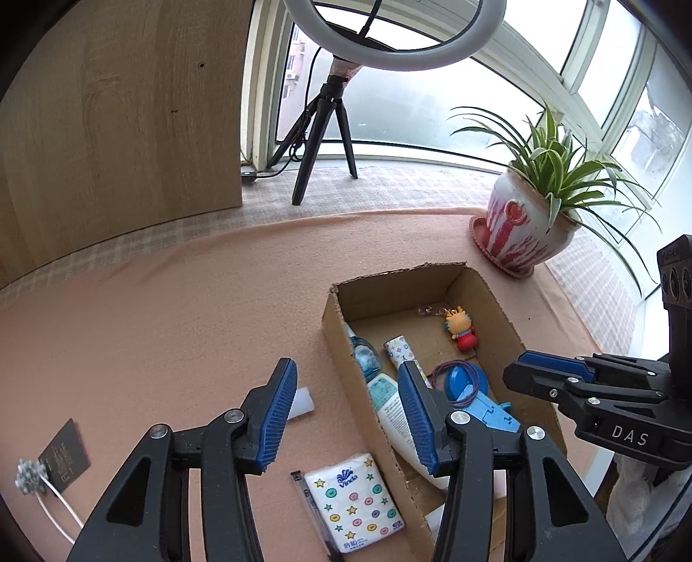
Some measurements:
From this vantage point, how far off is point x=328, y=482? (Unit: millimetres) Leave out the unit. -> 158
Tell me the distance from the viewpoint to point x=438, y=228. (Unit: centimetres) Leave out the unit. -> 41.0
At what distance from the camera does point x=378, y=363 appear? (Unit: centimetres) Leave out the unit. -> 23.0
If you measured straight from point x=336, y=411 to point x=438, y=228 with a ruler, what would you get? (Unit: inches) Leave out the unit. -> 12.9
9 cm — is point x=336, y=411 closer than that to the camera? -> no
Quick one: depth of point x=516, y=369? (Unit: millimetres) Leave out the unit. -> 143
